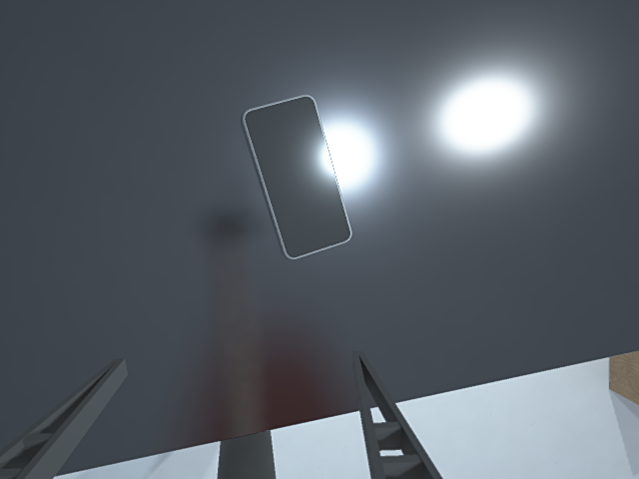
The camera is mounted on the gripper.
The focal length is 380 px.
> camera to point x=552, y=36 longer than camera to point x=160, y=458?
Options: Yes | No
No
> Is point x=303, y=465 nearer the camera than the phone at x=298, y=176, or is it the reverse?
Options: the phone at x=298, y=176 | point x=303, y=465
the phone at x=298, y=176
> Camera distance of point x=549, y=39?
Options: 40.5 cm | 28.0 cm
40.5 cm
> Depth of point x=222, y=20 from the viewer?
Options: 11.8 cm | 20.1 cm | 34.1 cm | 7.0 cm
34.1 cm
> Determine the distance from point x=618, y=186 to the phone at x=298, y=176.
Options: 19.1 cm | 37.7 cm | 9.7 cm
37.7 cm
> From where this photo was taken, how far away is point x=618, y=186?
Options: 44.6 cm | 82.8 cm | 285.9 cm | 153.9 cm
44.6 cm
